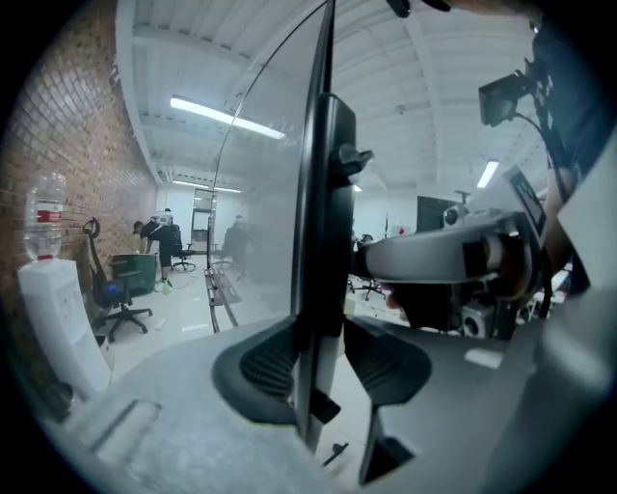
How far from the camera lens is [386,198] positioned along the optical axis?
3670 mm

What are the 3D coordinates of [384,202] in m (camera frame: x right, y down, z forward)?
(1.974, -1.207, 3.695)

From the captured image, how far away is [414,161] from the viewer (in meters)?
2.31

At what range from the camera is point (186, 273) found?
258.6 cm

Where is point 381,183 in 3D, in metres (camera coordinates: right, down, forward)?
(1.739, -1.576, 3.328)

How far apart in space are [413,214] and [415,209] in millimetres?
136

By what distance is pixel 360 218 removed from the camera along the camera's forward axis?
4.10 metres

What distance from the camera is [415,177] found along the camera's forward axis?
9.443 feet

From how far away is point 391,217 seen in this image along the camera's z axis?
3530 millimetres

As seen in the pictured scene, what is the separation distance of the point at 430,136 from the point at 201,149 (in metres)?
4.12

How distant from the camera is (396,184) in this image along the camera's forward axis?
3.48m

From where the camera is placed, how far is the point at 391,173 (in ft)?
9.79

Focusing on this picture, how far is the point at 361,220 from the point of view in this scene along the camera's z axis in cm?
408.5

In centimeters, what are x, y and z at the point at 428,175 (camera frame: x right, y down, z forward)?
(267.4, -163.5, 263.3)
